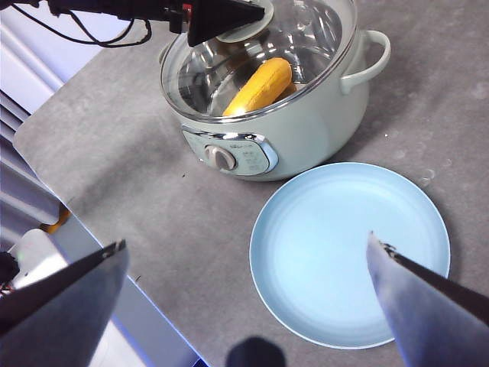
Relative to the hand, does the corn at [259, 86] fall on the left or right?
right
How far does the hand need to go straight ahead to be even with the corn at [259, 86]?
about 0.336 meters
